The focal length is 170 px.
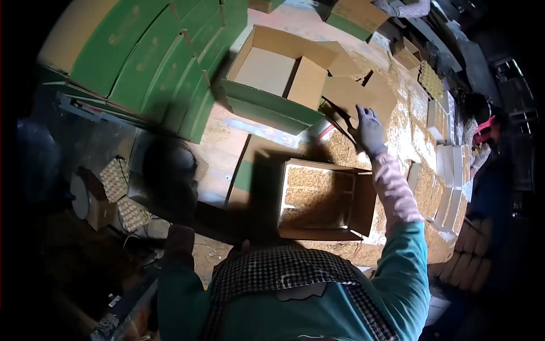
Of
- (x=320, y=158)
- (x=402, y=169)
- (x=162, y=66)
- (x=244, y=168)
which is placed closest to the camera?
(x=162, y=66)

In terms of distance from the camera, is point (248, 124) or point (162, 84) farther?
point (248, 124)

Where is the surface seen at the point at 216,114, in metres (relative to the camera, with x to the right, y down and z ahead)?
(-0.228, -0.194, 0.583)

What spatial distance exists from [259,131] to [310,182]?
0.256 metres

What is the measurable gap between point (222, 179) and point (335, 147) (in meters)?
0.429

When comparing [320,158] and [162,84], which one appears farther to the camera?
[320,158]

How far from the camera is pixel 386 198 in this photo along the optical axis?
1.114 ft

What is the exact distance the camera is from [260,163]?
55.7cm

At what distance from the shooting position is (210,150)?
574 mm

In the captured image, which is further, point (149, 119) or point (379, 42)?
point (379, 42)

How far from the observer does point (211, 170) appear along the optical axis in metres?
0.575

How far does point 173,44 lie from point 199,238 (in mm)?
1369

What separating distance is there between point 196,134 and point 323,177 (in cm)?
42.6

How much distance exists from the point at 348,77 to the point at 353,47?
249 millimetres

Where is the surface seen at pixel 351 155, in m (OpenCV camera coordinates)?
(0.279, -0.048, 0.638)

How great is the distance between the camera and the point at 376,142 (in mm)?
368

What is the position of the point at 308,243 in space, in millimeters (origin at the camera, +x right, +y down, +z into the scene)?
(119, 313, 671)

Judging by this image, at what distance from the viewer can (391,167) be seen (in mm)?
333

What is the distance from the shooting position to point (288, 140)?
62.1 centimetres

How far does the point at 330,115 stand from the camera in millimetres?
604

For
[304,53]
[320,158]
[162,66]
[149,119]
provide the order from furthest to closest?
[320,158]
[304,53]
[149,119]
[162,66]

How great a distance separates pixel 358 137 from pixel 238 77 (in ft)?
1.170

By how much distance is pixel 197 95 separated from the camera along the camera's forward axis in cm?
43.3
